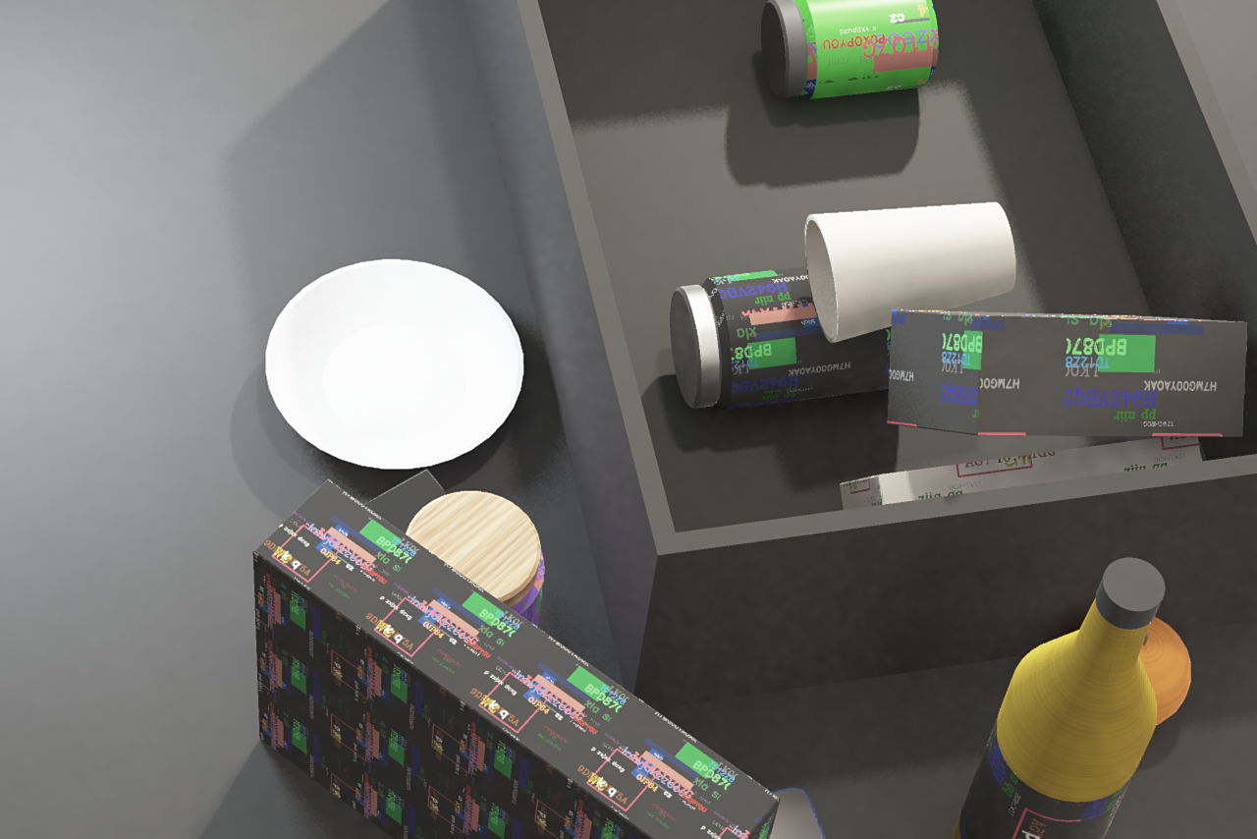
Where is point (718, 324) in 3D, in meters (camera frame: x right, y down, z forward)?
(0.053, -0.056, 1.771)

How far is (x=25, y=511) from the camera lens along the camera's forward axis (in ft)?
5.733

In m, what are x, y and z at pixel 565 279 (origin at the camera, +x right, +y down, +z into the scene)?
(-0.037, -0.081, 1.737)

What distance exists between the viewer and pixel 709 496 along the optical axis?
1790 millimetres

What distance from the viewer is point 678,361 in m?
1.821

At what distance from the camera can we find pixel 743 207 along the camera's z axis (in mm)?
1919

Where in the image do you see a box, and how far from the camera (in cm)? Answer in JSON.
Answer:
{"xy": [1066, 374], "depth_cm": 164.1}

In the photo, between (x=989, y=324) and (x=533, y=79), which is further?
(x=533, y=79)

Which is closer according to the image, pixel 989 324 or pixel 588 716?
pixel 588 716

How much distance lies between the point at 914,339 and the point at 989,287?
85 mm

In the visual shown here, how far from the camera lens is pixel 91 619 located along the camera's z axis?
1.710 metres

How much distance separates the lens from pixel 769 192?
1.928m

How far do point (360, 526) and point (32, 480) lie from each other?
317 mm

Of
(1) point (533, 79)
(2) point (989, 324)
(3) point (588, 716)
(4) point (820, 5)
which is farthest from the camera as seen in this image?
(4) point (820, 5)

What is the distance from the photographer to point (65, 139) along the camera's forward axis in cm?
190.8

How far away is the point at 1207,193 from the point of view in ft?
5.848

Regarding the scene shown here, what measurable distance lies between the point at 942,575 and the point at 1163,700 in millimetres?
153
